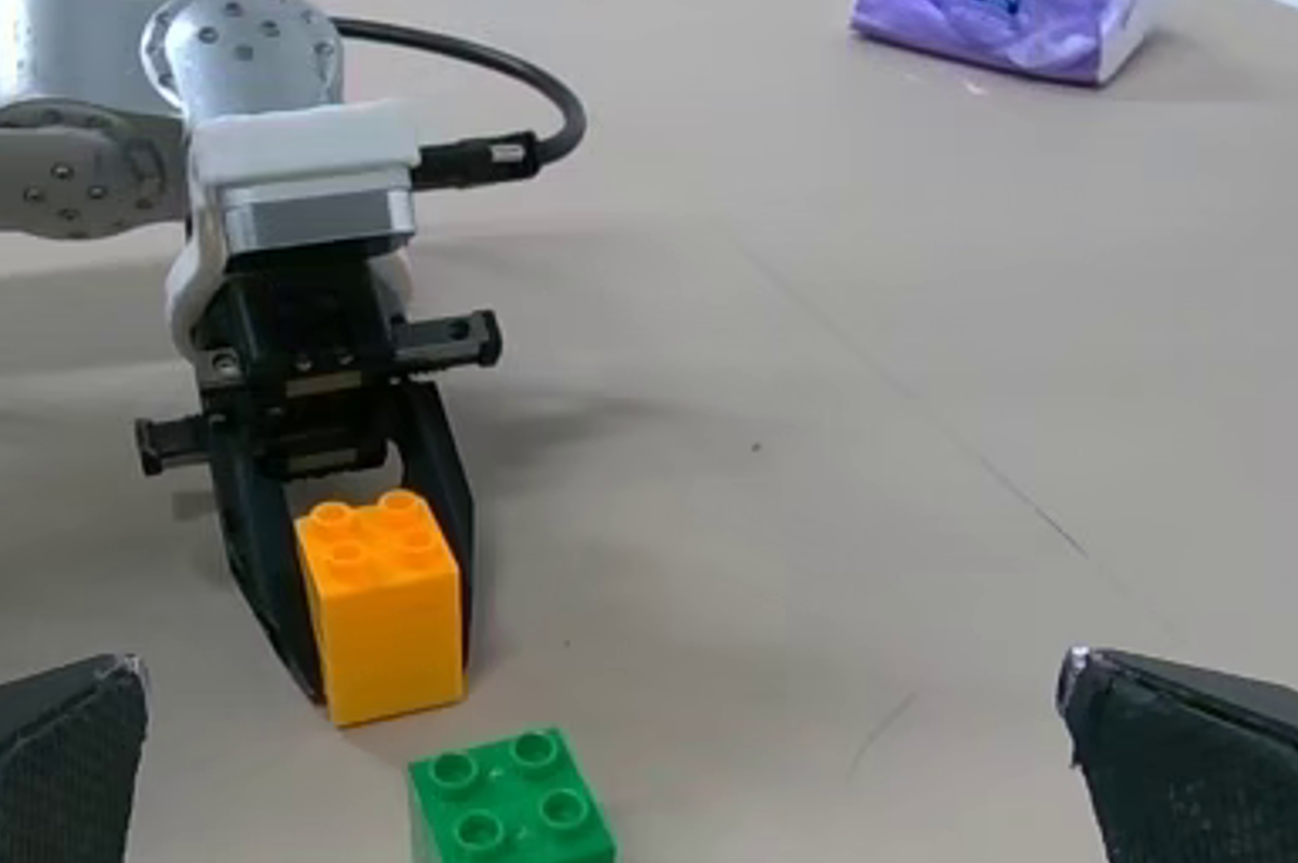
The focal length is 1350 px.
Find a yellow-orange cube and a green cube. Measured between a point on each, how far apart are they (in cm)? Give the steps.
Yellow-orange cube: at (379, 568), depth ~ 28.1 cm
Green cube: at (514, 847), depth ~ 22.8 cm
Gap across the image ~ 5.4 cm
Depth gap = 28.1 - 22.8 = 5.3 cm
Total distance = sqrt(gap across the image**2 + depth gap**2) = sqrt(5.4**2 + 5.3**2) = 7.6 cm
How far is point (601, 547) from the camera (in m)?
0.353
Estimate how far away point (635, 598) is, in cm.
33.7
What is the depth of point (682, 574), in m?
0.344
